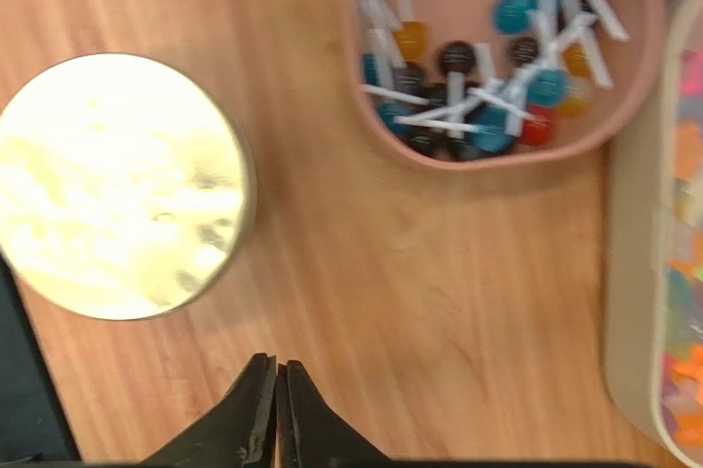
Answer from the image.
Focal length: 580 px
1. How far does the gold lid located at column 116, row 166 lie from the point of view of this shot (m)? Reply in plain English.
The gold lid located at column 116, row 166 appears at a camera distance of 0.179 m.
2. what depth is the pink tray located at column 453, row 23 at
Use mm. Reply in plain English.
The pink tray located at column 453, row 23 is at a depth of 224 mm.
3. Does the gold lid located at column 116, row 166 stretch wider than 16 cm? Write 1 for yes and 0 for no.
0
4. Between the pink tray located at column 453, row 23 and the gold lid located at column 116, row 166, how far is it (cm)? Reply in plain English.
Measured in 3D, the distance from the gold lid located at column 116, row 166 to the pink tray located at column 453, row 23 is 14.4 cm.
